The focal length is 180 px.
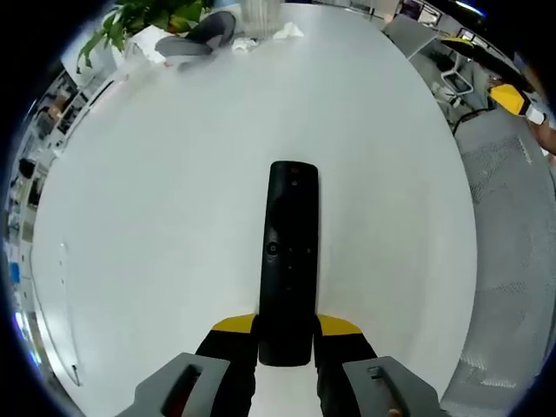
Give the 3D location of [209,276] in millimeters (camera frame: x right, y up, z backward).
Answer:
(-60, -42, -128)

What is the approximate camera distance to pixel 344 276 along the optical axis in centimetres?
13.0

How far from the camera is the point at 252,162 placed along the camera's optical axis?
0.15 metres

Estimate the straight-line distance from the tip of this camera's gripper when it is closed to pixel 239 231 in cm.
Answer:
5.7

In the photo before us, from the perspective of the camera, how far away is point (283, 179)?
0.398ft

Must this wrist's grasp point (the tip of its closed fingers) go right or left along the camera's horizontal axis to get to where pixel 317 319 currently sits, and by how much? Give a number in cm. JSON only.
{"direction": "right", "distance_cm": 2.0}

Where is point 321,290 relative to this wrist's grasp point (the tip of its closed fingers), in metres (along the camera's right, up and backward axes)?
(0.028, 0.000, -0.004)

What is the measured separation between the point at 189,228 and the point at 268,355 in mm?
113

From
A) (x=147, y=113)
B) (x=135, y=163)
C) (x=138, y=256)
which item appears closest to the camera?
(x=138, y=256)

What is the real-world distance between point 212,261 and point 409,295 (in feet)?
0.55

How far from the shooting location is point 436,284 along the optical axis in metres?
0.13

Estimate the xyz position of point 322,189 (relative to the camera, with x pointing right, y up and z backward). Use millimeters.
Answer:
(29, 27, -146)

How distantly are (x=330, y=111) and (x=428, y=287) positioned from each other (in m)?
0.20

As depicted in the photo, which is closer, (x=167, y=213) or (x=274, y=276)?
(x=274, y=276)

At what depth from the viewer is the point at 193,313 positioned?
12.1cm

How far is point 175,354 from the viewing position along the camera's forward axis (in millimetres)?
110

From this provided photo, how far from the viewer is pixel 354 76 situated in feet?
0.62

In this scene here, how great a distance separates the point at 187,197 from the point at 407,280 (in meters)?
0.21

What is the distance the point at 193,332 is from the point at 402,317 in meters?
0.18

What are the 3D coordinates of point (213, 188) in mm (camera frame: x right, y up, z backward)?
(-63, 29, -145)

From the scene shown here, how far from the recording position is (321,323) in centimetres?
8.9

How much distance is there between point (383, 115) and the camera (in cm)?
17.1

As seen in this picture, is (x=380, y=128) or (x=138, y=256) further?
(x=380, y=128)

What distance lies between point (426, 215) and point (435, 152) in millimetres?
98

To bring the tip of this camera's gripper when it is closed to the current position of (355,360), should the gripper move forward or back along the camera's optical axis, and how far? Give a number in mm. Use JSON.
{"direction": "back", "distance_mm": 69}

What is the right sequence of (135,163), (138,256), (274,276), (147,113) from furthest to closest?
(147,113) → (135,163) → (138,256) → (274,276)

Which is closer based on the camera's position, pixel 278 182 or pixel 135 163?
pixel 278 182
